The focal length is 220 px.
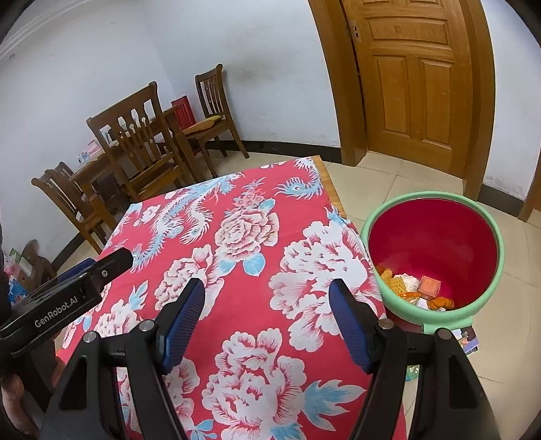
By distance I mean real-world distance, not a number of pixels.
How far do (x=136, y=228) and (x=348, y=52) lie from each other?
4.832 ft

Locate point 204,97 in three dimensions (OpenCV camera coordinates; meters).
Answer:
(-0.633, -1.180, 1.780)

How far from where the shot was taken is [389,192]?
1126mm

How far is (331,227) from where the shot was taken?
0.986 ft

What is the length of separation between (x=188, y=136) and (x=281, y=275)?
174.3 centimetres

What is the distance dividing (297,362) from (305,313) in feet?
0.187

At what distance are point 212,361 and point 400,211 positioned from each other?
0.383 metres

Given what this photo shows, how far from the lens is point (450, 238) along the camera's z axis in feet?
1.058

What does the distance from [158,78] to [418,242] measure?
9.680 ft

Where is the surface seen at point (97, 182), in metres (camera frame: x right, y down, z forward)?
(-1.879, -0.426, 1.770)

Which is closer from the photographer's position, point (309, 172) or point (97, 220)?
point (309, 172)

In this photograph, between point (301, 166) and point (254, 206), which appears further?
point (301, 166)

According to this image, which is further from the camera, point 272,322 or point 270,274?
point 270,274

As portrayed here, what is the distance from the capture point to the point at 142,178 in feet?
3.430

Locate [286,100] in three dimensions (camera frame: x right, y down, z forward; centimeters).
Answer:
(11.5, -87.7, 141.8)

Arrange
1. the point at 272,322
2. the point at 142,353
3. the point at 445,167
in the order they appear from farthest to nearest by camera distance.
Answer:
the point at 445,167
the point at 272,322
the point at 142,353

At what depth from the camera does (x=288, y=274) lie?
262mm

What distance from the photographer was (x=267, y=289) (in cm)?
25.4

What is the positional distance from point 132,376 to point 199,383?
0.185 metres

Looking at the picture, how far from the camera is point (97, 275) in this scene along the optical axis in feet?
0.368

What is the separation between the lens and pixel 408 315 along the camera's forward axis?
0.207 metres

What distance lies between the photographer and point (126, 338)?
0.062 m

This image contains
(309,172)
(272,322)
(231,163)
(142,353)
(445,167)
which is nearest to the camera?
(142,353)
